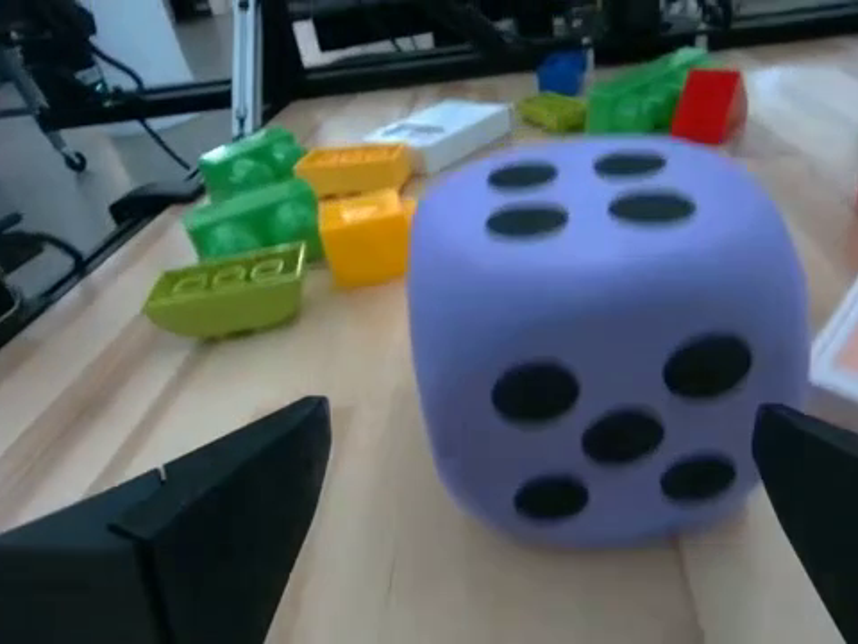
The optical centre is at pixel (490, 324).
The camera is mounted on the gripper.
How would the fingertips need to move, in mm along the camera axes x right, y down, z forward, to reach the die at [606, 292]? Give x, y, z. (10, -24, -5)
